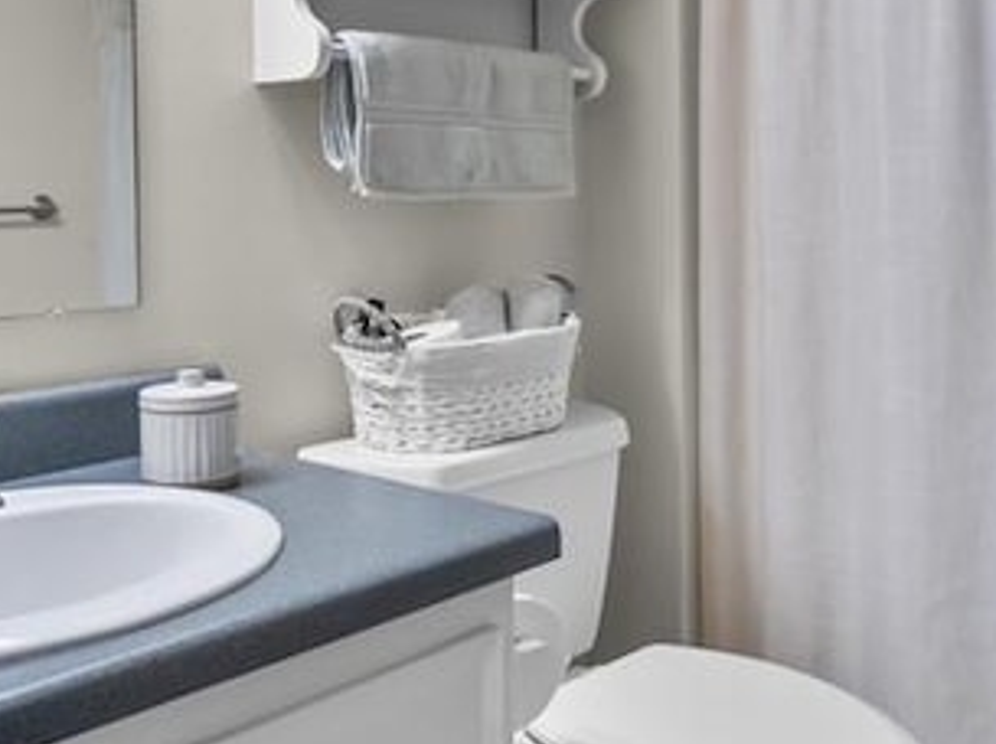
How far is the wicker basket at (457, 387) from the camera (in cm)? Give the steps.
Edges: (348, 403), (573, 379)
Real span ≈ 27.8 cm
Span in pixels = sqrt((573 - 348)^2 + (403 - 379)^2) = 226 px
Focal length ≈ 1280 px
Distance = focal length * real span / span in pixels = 1280 * 27.8 / 226 = 157.5 cm
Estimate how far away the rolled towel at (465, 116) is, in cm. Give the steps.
Edges: (320, 111), (577, 129)
Real span ≈ 32.3 cm
Span in pixels = sqrt((577 - 320)^2 + (129 - 111)^2) = 258 px
Distance = focal length * real span / span in pixels = 1280 * 32.3 / 258 = 160.2 cm
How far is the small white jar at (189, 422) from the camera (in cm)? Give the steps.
Edges: (189, 370), (189, 489)
Real span ≈ 11.7 cm
Span in pixels = 489 - 370 = 119 px
Distance = focal length * real span / span in pixels = 1280 * 11.7 / 119 = 125.8 cm
